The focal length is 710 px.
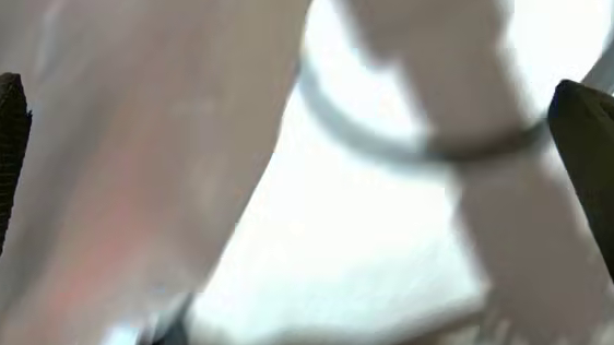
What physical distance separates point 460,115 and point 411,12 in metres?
0.111

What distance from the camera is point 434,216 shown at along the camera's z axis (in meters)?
0.678

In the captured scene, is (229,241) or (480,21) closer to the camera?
(480,21)

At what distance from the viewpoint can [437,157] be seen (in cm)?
63.0

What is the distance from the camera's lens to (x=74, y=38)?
0.505 m

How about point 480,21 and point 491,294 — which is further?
point 491,294

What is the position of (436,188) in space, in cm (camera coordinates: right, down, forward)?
(11.4, 1.4, 65.5)

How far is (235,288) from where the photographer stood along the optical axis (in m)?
0.744

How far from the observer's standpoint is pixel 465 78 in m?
0.571

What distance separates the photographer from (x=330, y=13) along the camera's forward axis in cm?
52.9

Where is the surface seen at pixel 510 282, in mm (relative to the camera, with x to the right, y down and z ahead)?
(202, 110, 740)

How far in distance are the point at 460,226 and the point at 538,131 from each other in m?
0.125

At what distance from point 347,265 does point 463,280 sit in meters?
0.119

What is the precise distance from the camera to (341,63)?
0.561 meters

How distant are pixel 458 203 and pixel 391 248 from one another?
83 mm

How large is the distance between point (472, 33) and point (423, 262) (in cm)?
26.5

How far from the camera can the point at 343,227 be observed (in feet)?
2.259

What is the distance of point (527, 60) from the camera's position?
1.840 feet

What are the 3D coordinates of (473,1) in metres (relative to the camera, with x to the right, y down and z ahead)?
(0.120, -0.126, 0.524)

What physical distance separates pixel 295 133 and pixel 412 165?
109mm
